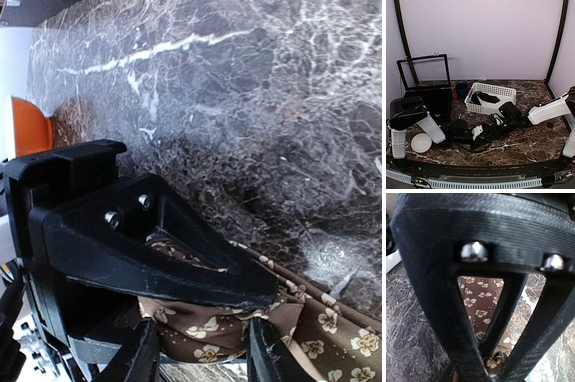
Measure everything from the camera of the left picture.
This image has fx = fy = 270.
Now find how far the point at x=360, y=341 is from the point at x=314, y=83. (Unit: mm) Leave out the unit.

90

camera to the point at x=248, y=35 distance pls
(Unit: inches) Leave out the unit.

3.7

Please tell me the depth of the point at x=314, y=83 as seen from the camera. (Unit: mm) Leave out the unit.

78

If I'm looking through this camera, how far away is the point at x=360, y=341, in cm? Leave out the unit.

7.2

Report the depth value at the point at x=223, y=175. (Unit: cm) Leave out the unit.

11.5

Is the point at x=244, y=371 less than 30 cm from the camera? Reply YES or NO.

YES

